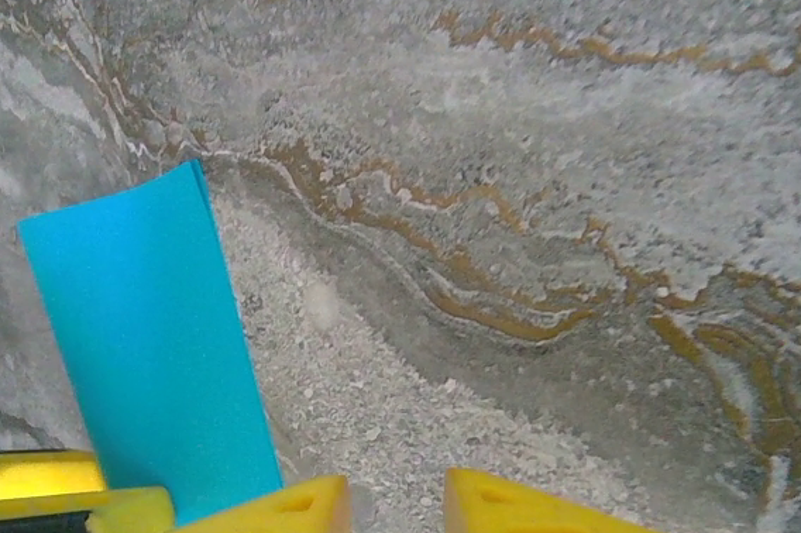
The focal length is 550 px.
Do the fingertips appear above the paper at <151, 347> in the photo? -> No.
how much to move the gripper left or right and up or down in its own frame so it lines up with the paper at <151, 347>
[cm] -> It's 8.4 cm to the left and 2.8 cm down in the gripper's frame.
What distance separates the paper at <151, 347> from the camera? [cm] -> Around 19.2 cm.
